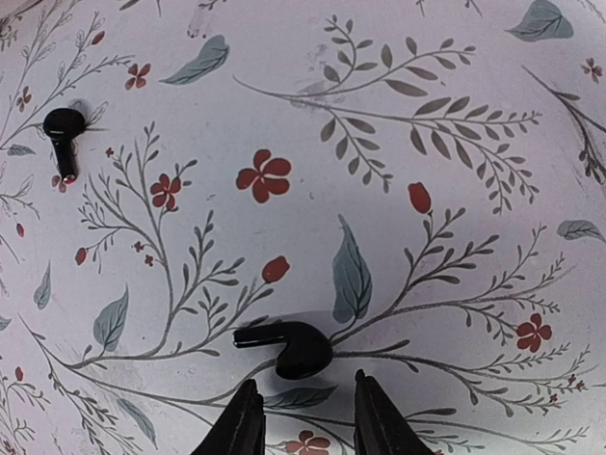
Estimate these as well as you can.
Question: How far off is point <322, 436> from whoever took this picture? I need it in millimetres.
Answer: 99 millimetres

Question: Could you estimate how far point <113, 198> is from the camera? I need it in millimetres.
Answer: 110 millimetres

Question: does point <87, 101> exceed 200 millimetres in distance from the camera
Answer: No

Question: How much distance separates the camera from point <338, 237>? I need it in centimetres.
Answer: 9.8 centimetres

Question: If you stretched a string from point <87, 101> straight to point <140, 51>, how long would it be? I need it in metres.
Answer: 0.032 metres

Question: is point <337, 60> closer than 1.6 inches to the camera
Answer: No

